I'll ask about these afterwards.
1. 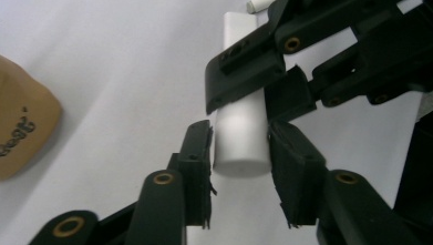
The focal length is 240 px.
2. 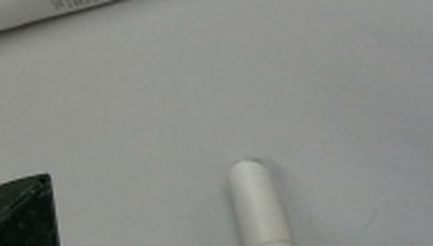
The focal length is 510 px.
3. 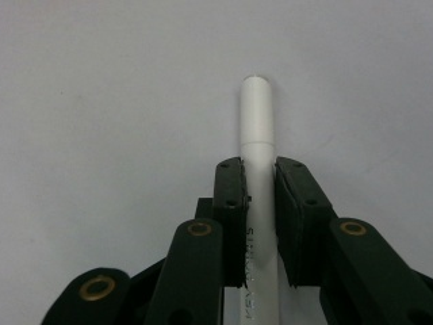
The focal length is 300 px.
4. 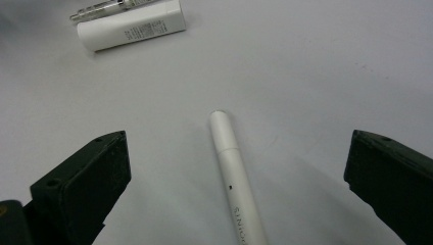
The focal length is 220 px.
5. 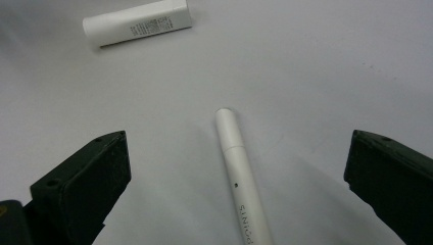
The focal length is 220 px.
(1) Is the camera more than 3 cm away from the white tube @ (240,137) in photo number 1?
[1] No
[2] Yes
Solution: [2] Yes
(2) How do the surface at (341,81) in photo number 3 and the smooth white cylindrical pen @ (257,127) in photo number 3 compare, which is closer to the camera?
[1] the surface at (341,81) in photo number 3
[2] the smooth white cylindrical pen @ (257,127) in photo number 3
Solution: [2] the smooth white cylindrical pen @ (257,127) in photo number 3
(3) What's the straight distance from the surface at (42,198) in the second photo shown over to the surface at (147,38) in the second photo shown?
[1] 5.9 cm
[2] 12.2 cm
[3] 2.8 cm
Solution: [2] 12.2 cm
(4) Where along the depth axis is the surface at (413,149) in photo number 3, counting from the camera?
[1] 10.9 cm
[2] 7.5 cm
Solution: [1] 10.9 cm
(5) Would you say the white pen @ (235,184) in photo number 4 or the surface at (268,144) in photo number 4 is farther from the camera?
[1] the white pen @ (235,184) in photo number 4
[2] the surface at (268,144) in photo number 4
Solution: [2] the surface at (268,144) in photo number 4
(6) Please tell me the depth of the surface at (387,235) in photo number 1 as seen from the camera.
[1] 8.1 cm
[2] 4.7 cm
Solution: [2] 4.7 cm
